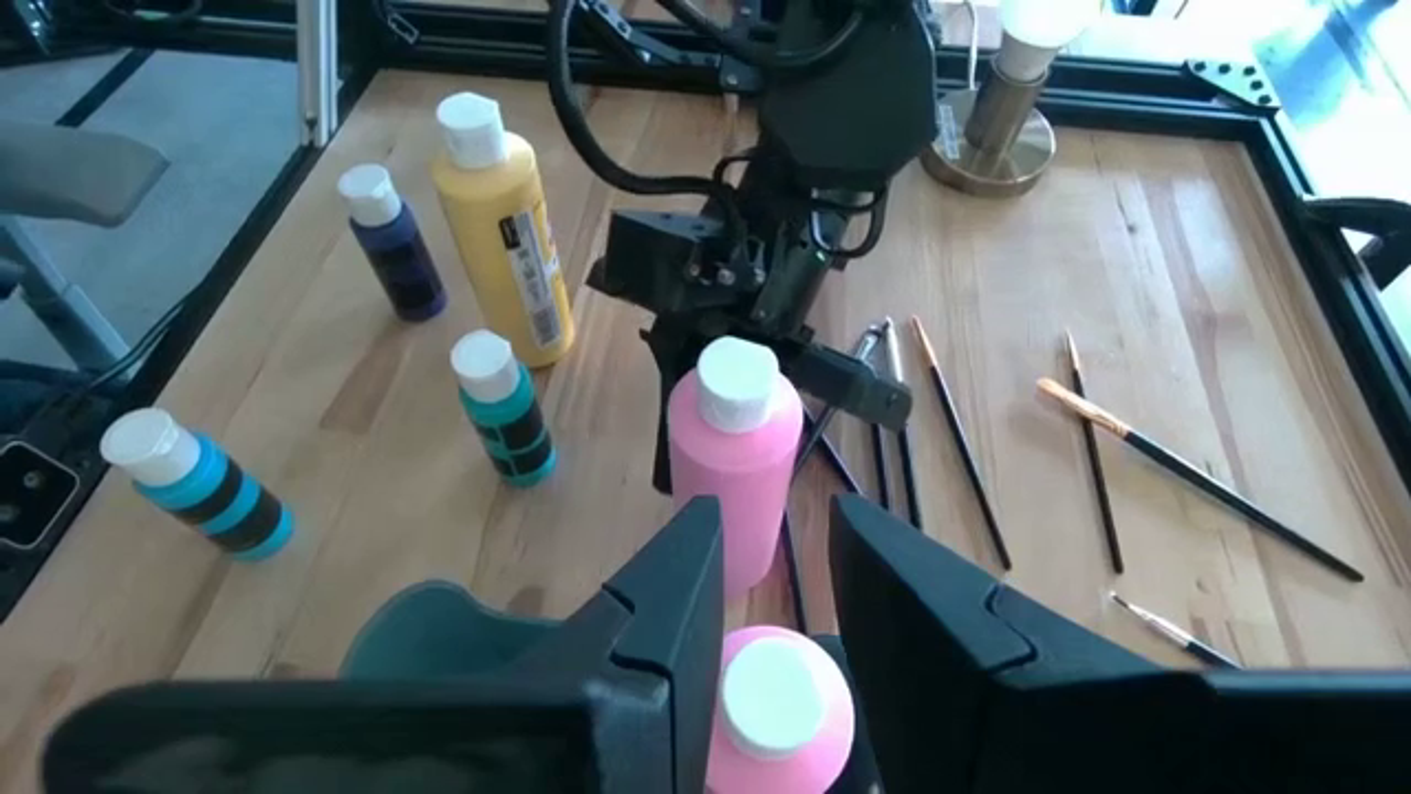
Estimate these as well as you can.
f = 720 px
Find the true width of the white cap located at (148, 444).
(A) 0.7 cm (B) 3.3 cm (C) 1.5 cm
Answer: B
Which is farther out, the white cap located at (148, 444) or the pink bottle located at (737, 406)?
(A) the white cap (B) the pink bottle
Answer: A
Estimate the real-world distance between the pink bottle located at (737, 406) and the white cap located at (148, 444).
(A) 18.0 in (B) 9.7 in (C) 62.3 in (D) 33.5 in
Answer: B
